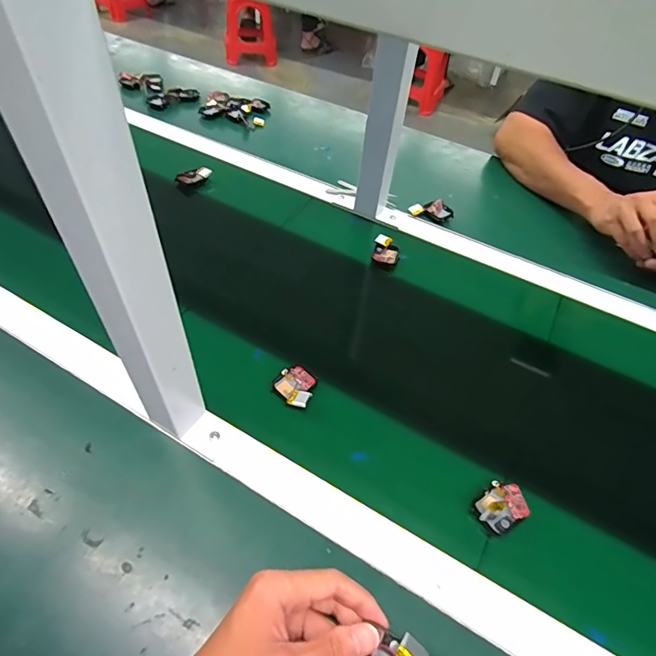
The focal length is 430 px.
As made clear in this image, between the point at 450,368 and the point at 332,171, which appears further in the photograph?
the point at 450,368

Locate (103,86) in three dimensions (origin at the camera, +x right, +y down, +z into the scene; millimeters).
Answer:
(-105, -112, 202)

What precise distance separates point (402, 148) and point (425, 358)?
43.0 centimetres

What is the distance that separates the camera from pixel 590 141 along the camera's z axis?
2.671 ft

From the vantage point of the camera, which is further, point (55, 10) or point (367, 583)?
point (367, 583)

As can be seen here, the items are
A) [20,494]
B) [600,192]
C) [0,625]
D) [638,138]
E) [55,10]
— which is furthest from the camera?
[638,138]

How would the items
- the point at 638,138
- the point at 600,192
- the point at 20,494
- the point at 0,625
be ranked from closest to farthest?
the point at 0,625, the point at 20,494, the point at 600,192, the point at 638,138

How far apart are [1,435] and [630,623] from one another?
644 millimetres

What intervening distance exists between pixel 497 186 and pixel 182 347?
0.658m

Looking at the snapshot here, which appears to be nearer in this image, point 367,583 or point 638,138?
point 367,583

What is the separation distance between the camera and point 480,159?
862 mm

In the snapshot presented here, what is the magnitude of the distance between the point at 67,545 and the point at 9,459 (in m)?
0.108

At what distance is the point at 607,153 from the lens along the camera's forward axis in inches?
31.71

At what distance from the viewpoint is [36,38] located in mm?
173

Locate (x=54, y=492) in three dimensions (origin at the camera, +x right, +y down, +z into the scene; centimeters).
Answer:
(-24.3, 14.6, 38.5)

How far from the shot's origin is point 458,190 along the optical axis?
0.760 metres

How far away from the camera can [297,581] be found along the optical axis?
29.4 centimetres

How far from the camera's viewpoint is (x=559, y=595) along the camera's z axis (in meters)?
0.481

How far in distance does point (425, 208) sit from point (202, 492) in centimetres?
53.0

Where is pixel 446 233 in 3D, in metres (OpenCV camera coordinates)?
(0.179, -0.144, 0.659)

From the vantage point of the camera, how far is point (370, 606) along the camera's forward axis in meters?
0.306

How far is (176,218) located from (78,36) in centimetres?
57.3

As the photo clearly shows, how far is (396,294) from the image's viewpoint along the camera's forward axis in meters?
0.921
